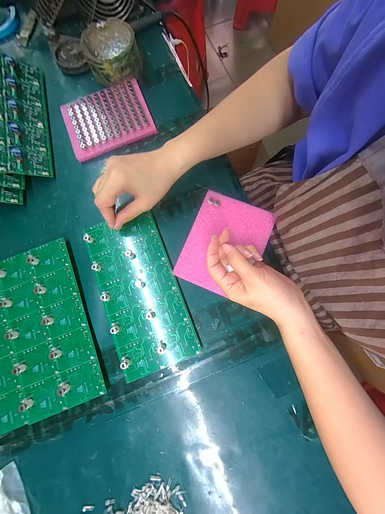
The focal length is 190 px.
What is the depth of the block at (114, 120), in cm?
32.4
